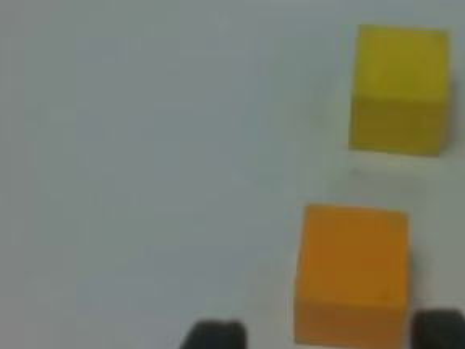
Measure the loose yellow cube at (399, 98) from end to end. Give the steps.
Physical size: about 5.6 cm
Endpoints: (395, 153), (406, 27)
Size in the image = sqrt((406 - 395)^2 + (153 - 27)^2) = 126 px
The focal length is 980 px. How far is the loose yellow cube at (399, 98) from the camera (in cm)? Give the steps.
Distance from the camera = focal length * physical size / size in the image = 980 * 5.6 / 126 = 43.6 cm
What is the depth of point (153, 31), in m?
0.489
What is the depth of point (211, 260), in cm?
40.8
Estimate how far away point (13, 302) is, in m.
0.396
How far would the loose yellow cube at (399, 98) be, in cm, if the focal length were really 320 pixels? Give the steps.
Distance from the camera = focal length * physical size / size in the image = 320 * 5.6 / 126 = 14.2 cm
